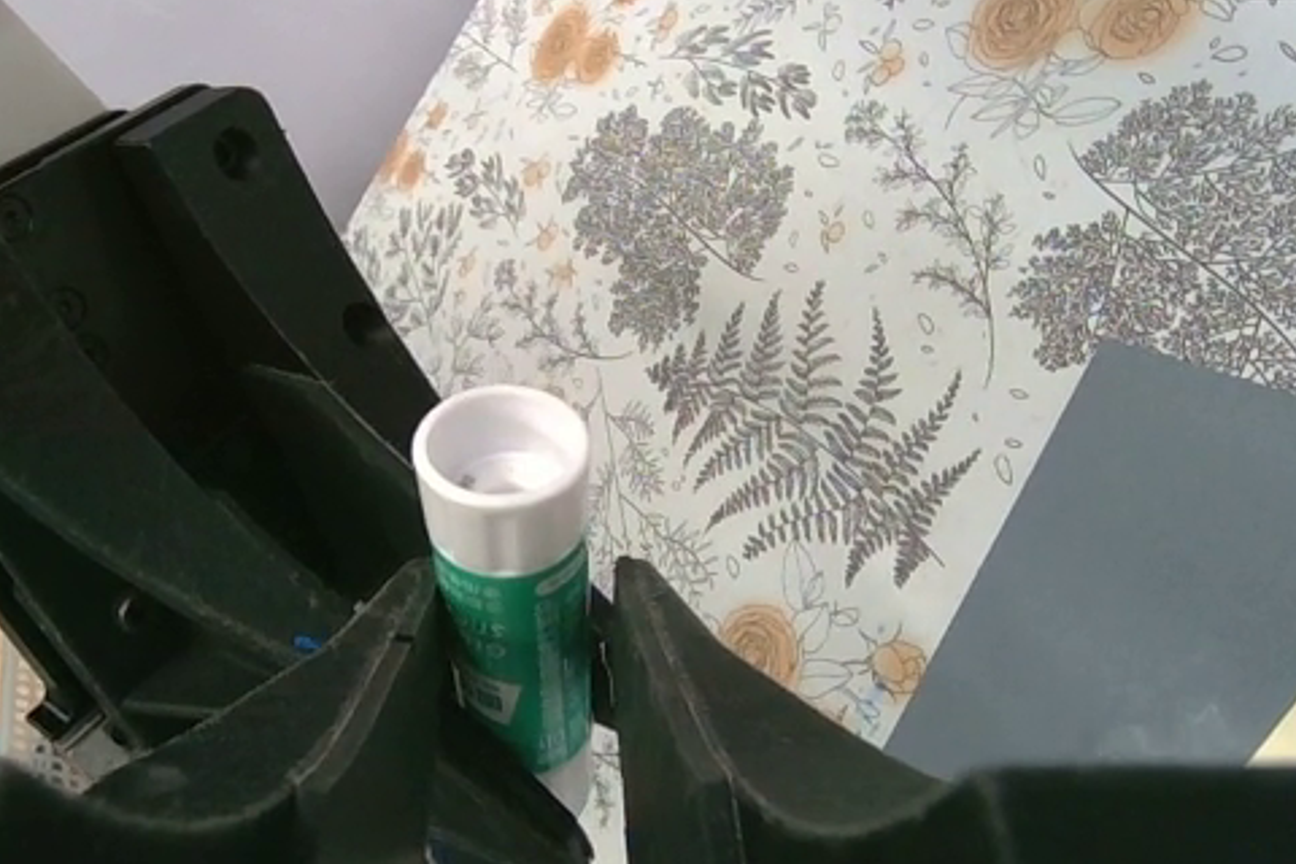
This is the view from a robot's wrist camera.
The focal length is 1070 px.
**how wide would u say the glue stick is
Give it in inches.**
0.7 inches

**Which of the envelope and the glue stick is the camera farther from?
[A] the glue stick [B] the envelope**
[B] the envelope

**Measure the envelope at (1200, 538) to the glue stick at (498, 452), straight line.
[A] 4.6 inches [B] 9.1 inches**
[B] 9.1 inches

